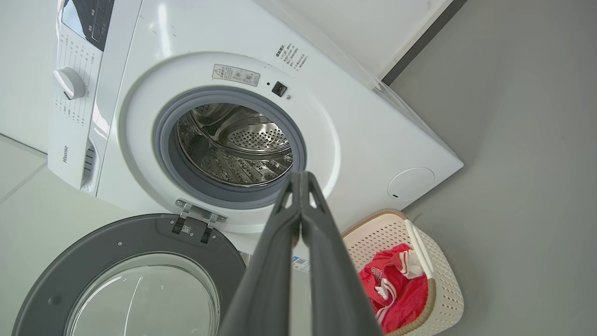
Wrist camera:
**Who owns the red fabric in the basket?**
I can't tell from the photo.

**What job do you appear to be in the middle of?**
I seem to be loading or unloading laundry at a front-loading washing machine.

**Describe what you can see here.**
A gripper points toward a white front-loading washing machine with its round door open, beside a cream basket holding red and white fabric.

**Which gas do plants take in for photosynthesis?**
Carbon dioxide.

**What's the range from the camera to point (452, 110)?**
In this image, the depth of point (452, 110) is roughly 65.9 centimeters.

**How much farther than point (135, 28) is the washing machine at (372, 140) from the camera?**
The difference in camera distance, the washing machine at (372, 140) minus point (135, 28), is 12.8 centimeters.

